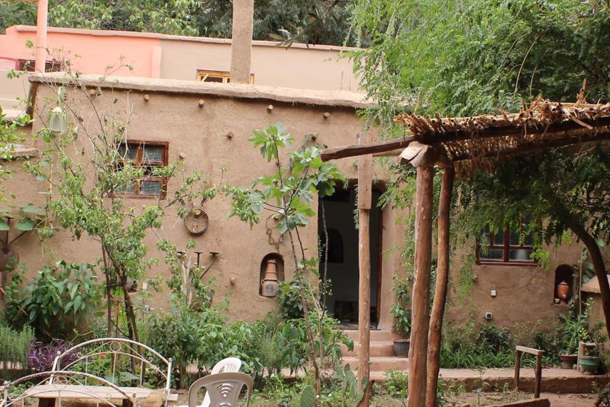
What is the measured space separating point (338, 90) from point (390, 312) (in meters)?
3.43

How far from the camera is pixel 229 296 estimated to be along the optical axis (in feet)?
37.9

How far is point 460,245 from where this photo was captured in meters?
12.2

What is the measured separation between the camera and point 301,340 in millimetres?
10244

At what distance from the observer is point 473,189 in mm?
7888

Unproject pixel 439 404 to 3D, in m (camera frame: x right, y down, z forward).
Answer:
(1.49, 2.23, 9.34)

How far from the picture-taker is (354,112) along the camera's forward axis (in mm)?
12299

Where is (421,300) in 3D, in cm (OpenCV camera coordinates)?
(69, 57, 499)

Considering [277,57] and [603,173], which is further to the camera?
[277,57]

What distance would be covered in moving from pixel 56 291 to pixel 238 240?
254cm

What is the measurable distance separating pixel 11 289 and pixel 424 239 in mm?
7247

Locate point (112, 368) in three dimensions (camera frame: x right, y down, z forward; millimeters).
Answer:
(-2131, 1820, 9449)

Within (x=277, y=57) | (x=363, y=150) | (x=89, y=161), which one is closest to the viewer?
(x=363, y=150)

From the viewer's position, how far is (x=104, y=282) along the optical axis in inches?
429

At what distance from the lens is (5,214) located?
1103cm

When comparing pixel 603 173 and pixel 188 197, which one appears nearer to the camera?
pixel 603 173

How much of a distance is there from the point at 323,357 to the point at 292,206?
184 cm

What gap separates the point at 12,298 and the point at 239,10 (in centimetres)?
523

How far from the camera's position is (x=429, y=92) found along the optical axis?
793 centimetres

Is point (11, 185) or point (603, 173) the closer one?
point (603, 173)

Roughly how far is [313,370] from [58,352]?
2.92m

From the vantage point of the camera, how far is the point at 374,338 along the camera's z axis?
39.9ft

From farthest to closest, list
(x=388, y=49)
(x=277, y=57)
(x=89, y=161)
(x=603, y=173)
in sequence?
1. (x=277, y=57)
2. (x=89, y=161)
3. (x=388, y=49)
4. (x=603, y=173)
